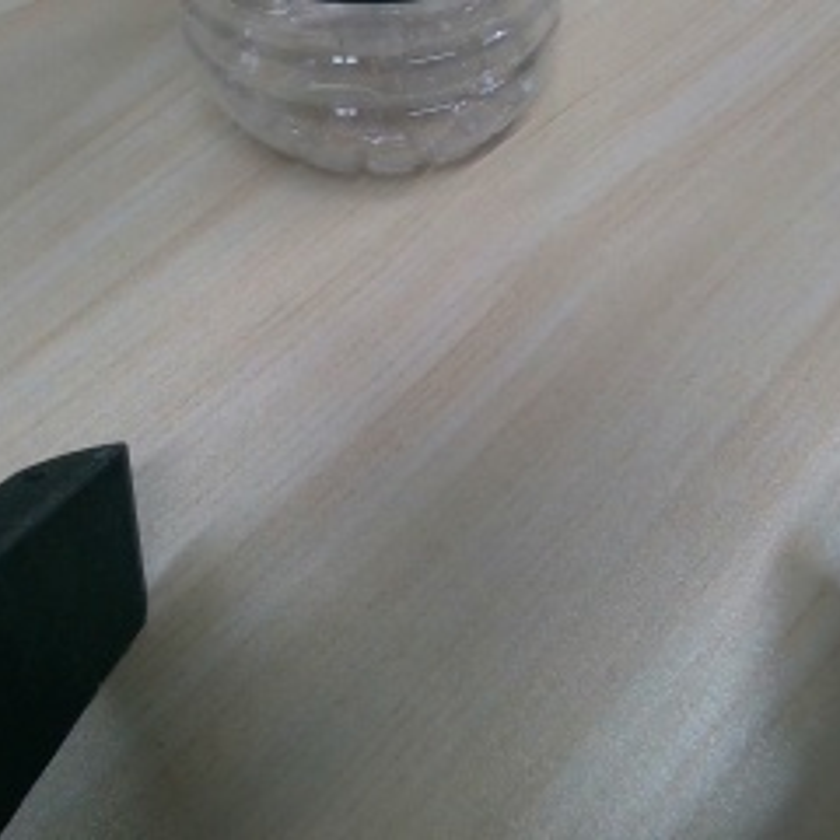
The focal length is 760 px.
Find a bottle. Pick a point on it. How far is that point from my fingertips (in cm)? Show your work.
Where the fingertips would meet: at (506, 471), depth ≈ 11.4 cm
Bottle: at (372, 85), depth ≈ 12.2 cm
Ahead = object depth - fingertip depth = 12.2 - 11.4 = 0.8 cm
Right of the fingertips ≈ -2.1 cm
Down from the fingertips ≈ -6.2 cm
Distance = √(ahead² + right² + down²) = √(0.8² + (-2.1)² + (-6.2)²) = 6.6 cm
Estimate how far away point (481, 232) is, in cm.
12.6
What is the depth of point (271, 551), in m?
0.102
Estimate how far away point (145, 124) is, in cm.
13.7
